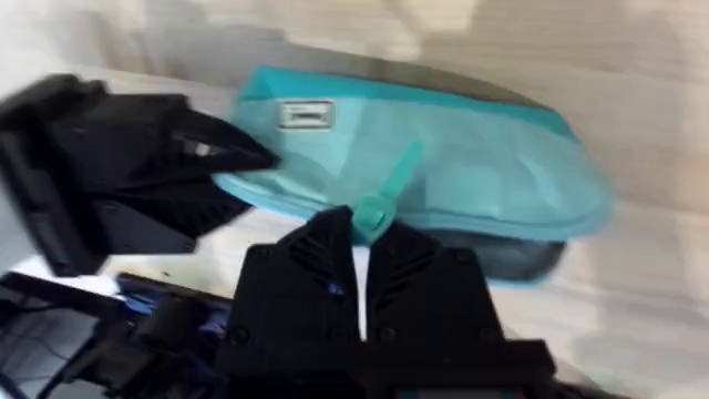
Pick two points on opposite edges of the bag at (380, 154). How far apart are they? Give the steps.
Physical size ≈ 22.6 cm
Endpoints: (233, 112), (606, 219)
Size in pixels = √((606 − 233)² + (219 − 112)²) = 388 px
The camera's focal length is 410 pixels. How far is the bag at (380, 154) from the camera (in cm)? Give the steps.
Distance = focal length × physical size / size in pixels = 410 × 22.6 / 388 = 23.9 cm
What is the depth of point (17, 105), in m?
0.20
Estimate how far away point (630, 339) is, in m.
0.37
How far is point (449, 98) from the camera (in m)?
0.25
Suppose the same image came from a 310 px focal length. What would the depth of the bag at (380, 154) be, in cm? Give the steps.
Distance = focal length × physical size / size in pixels = 310 × 22.6 / 388 = 18.1 cm
